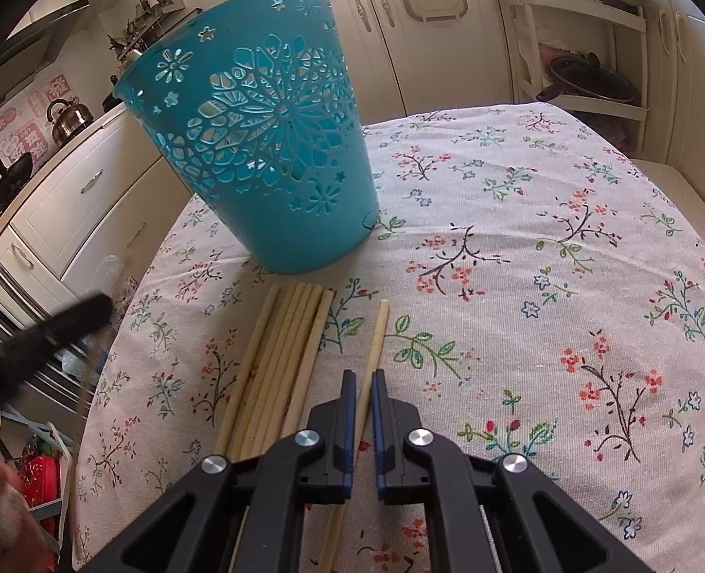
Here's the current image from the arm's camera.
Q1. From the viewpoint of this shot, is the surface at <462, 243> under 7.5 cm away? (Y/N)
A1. N

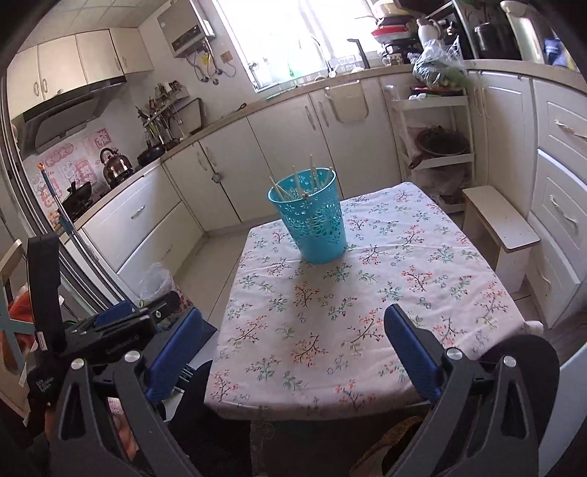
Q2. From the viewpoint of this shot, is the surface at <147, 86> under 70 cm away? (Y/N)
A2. N

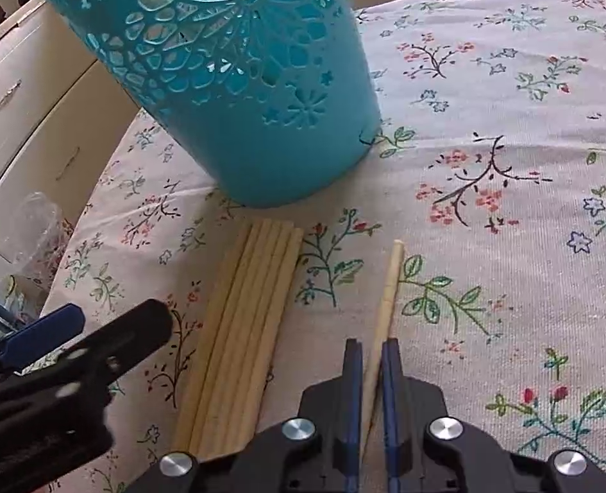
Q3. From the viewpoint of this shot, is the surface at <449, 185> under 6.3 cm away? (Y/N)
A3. N

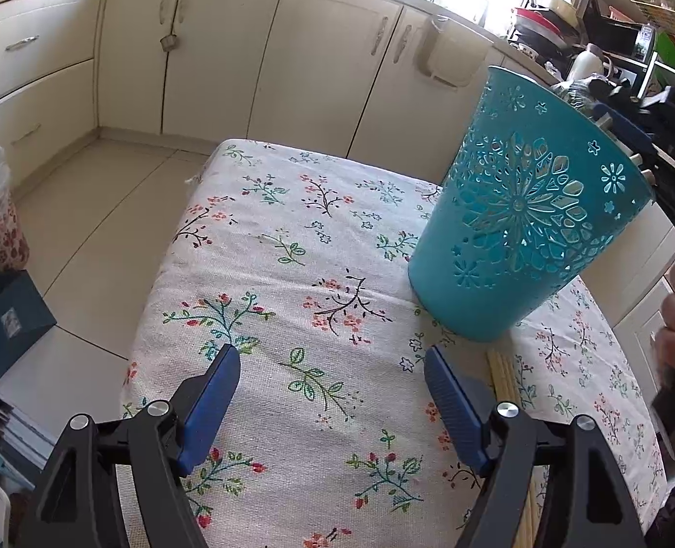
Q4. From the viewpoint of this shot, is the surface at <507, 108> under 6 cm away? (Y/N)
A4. N

